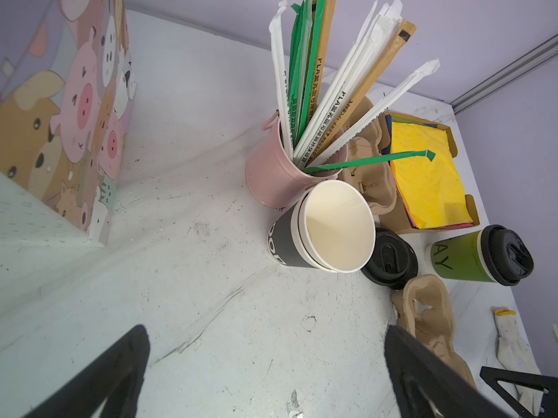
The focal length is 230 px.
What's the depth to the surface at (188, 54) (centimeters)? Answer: 35.6
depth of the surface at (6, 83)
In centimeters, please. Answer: 7.6
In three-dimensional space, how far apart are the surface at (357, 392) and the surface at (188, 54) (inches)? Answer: 20.9
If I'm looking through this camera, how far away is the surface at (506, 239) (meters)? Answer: 0.380
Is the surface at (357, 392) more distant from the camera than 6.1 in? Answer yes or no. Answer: yes
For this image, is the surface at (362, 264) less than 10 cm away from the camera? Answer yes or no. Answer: no
